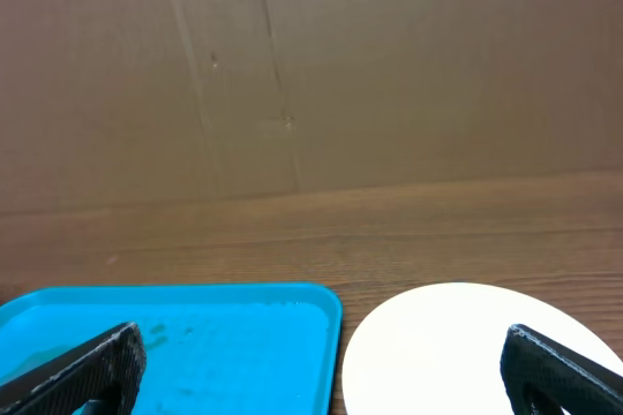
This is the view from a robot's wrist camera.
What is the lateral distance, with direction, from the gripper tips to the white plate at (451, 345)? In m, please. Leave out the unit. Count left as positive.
-0.104
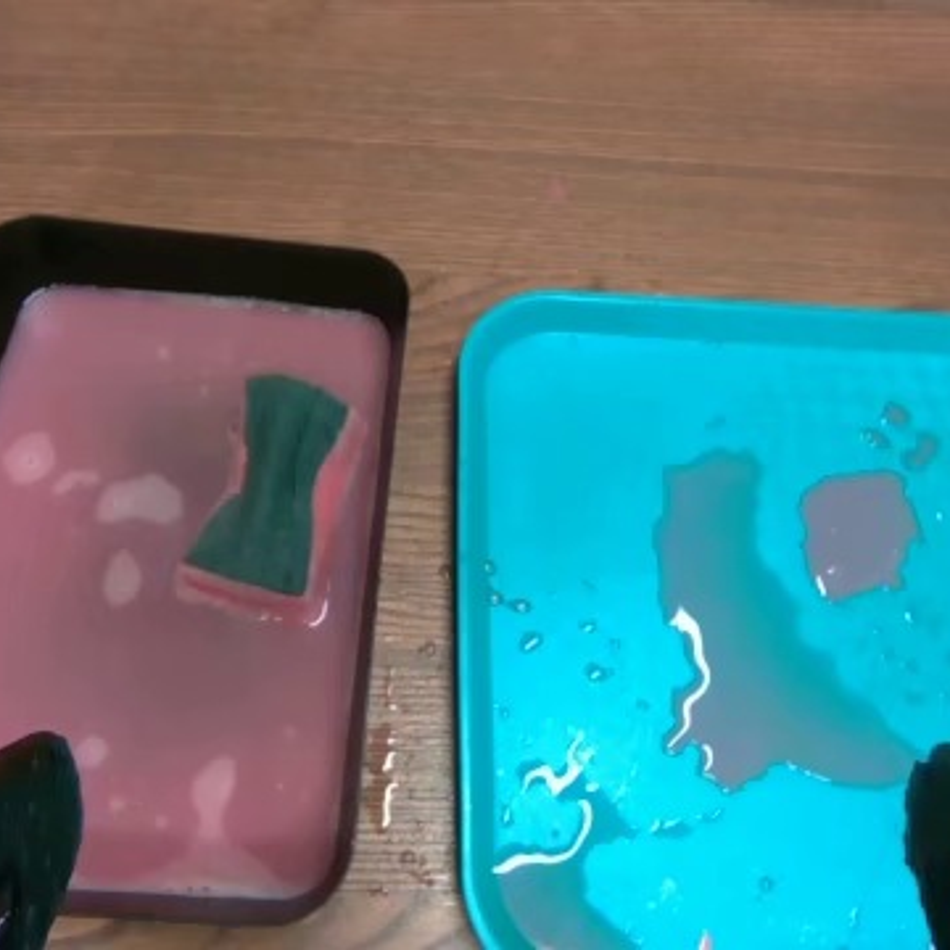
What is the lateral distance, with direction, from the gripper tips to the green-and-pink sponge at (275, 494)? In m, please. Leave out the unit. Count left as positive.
0.086
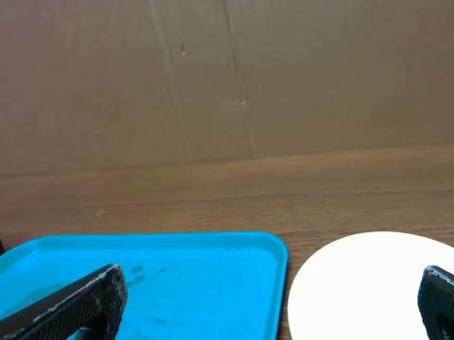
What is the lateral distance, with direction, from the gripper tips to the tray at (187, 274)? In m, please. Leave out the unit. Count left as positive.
0.098
